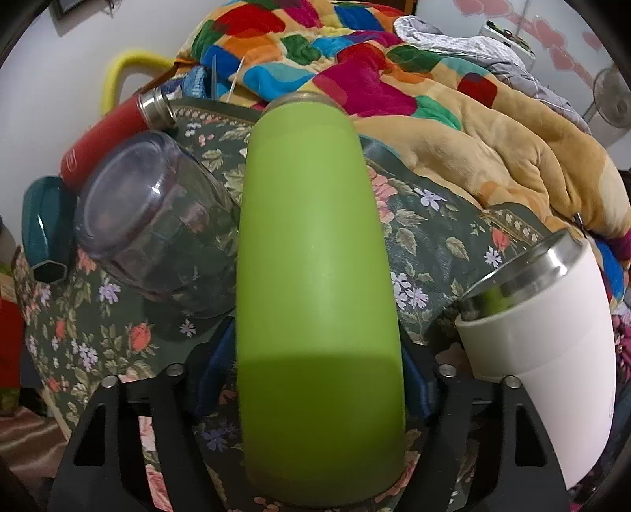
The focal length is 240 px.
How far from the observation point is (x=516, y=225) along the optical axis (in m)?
0.218

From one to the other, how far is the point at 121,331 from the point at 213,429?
0.093 metres

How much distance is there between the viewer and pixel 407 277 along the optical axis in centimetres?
13.2

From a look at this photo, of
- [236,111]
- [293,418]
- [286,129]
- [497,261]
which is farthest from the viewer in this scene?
[236,111]

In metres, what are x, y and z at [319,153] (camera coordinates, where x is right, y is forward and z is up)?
(0.005, 0.091, 0.043)

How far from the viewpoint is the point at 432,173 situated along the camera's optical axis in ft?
0.942

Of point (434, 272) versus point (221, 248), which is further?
point (434, 272)

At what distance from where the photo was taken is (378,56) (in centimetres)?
31.4

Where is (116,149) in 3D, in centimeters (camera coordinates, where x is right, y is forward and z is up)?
(-8.2, 7.2, 4.8)

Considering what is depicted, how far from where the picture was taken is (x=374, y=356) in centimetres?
7.0

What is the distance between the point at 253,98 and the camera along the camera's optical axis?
359 millimetres

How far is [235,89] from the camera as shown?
0.357 metres

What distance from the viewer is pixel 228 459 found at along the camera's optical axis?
103 mm

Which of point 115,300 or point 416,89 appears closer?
point 115,300

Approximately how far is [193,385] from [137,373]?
100 mm

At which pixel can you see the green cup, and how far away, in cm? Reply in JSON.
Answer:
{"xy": [315, 276], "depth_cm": 7.6}

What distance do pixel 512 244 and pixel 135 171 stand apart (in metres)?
0.225
